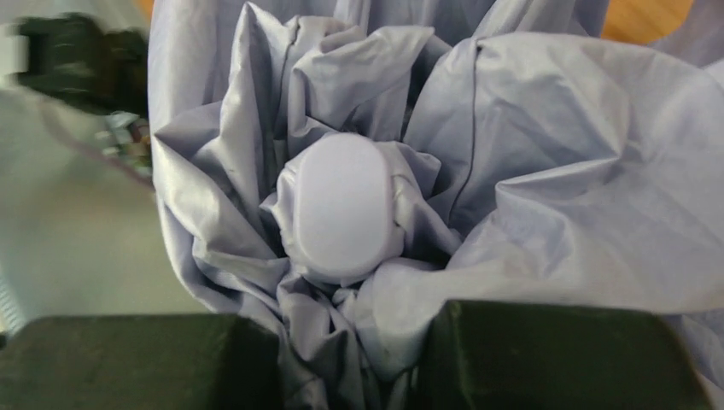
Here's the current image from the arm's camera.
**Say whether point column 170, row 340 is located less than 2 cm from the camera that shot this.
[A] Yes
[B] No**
B

